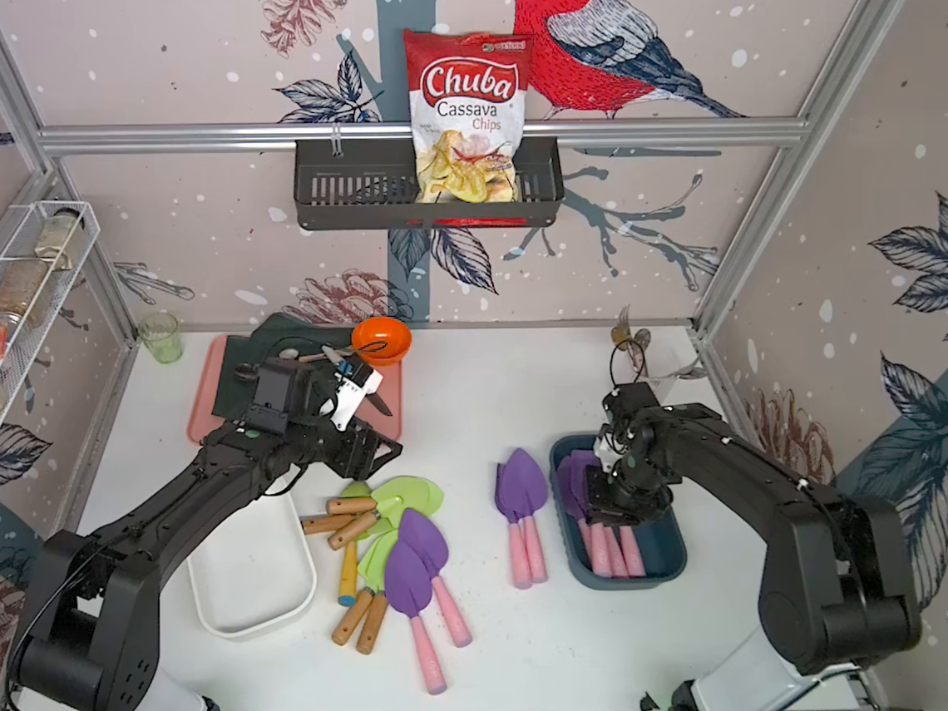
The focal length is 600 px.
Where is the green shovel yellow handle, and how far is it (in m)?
(346, 594), 0.848 m
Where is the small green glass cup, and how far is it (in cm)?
(160, 330), 118.0 cm
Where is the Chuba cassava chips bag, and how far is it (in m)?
(466, 92), 0.834 m
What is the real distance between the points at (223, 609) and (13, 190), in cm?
71.3
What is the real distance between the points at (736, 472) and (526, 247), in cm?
68.8
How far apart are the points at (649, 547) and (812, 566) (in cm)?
47.0
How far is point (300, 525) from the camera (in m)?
0.890
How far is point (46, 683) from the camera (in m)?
0.448
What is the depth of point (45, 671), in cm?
44.8
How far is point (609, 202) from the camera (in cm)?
109.5
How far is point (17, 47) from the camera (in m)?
0.859
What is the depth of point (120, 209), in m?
1.079
